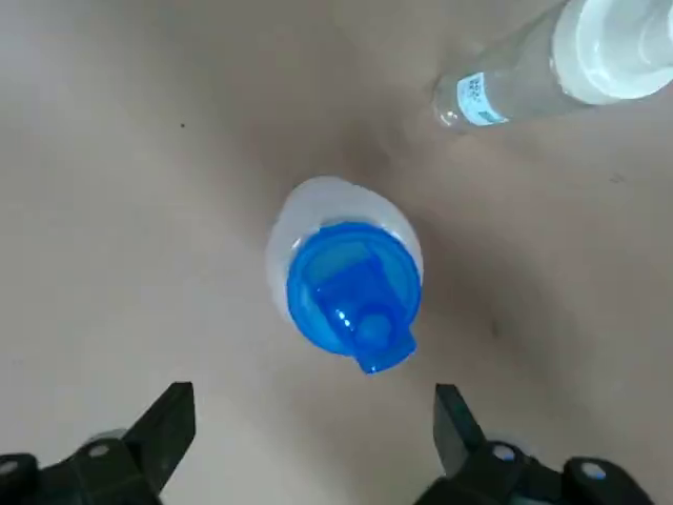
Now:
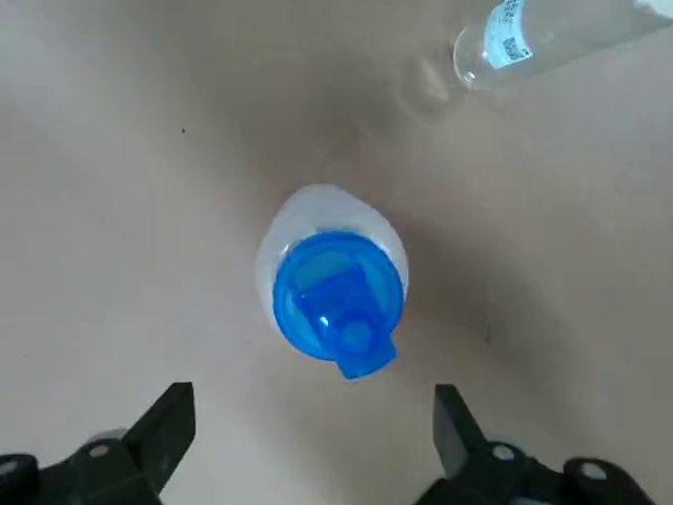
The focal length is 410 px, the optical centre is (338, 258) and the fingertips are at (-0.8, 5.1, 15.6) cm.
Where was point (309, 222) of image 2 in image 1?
[320, 213]
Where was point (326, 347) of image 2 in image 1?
[344, 342]
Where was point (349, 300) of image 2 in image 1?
[367, 292]
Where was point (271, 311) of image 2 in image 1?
[285, 306]
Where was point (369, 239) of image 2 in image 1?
[383, 229]
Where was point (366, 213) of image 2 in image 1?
[378, 203]
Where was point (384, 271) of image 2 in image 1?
[401, 262]
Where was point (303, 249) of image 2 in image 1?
[316, 241]
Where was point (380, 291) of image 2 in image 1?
[397, 283]
